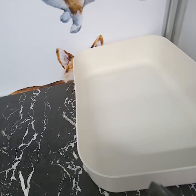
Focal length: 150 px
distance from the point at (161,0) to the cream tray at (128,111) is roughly 28 cm
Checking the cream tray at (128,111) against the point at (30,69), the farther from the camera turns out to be the point at (30,69).
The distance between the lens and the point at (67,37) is 43 cm.
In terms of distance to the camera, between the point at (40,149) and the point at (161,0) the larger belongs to the point at (161,0).
